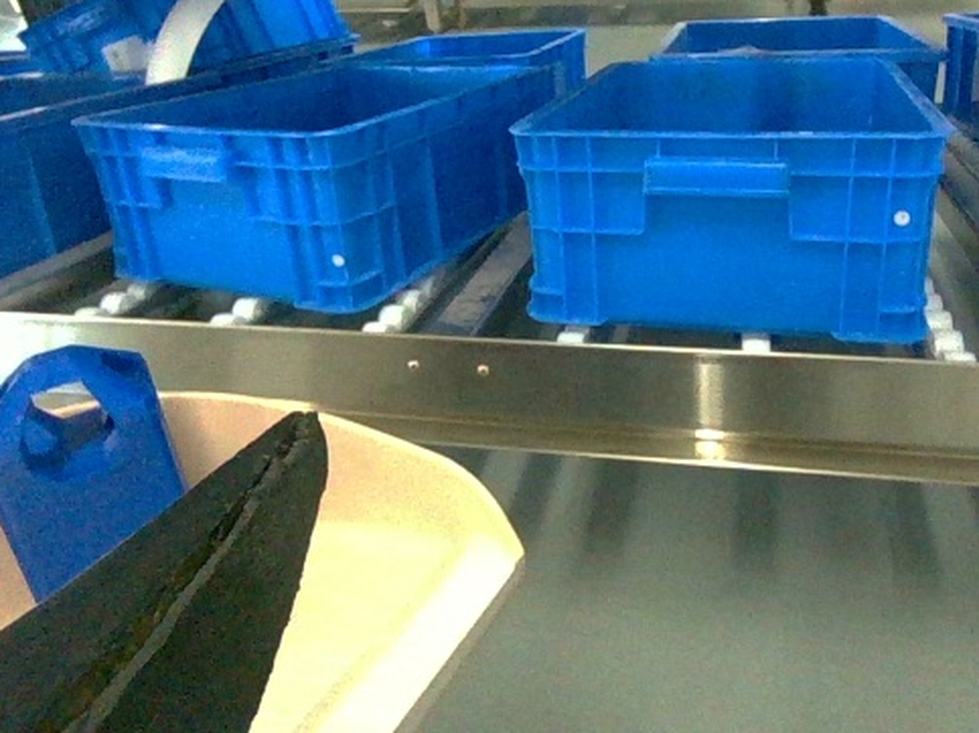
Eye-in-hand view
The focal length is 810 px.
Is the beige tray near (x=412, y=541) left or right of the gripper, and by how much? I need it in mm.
left by 66 mm
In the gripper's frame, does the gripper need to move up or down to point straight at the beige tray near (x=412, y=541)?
down
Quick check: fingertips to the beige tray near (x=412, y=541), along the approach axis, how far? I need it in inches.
4.4 in
